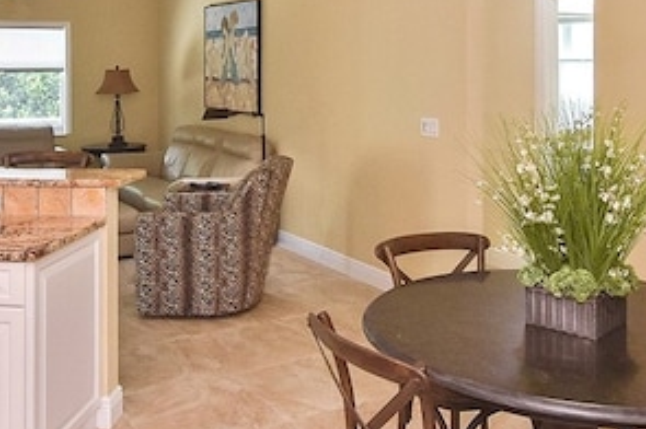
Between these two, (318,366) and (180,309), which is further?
(180,309)

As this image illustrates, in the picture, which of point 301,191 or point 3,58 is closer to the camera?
point 301,191

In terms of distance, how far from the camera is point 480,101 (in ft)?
15.9

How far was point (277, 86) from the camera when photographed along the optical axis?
6.86 meters

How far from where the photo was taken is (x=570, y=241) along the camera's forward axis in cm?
228

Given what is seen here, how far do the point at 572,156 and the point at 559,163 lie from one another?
38 millimetres

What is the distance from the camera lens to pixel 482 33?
4774 millimetres

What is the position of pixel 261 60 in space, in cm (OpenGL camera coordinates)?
(-54, 136, -703)

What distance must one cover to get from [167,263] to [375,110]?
1.78 metres

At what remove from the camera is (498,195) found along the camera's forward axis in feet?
7.96

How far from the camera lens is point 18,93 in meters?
8.55

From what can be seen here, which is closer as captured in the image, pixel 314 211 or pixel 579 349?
pixel 579 349

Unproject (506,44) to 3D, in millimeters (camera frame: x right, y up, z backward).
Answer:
(1301, 1213, -5802)

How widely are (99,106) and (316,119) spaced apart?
366 centimetres

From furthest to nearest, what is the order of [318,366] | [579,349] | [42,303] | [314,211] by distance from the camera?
[314,211]
[318,366]
[42,303]
[579,349]

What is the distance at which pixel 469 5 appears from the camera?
15.4ft

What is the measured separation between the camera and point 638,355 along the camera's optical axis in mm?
2154

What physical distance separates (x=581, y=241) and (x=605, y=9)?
1996mm

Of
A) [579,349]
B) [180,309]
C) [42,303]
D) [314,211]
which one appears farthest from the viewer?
[314,211]

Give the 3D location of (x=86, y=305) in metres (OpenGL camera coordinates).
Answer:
(-0.96, -0.36, -3.28)

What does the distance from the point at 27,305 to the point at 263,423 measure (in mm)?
1266

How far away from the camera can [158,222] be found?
16.3ft

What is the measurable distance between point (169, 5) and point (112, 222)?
5984 millimetres
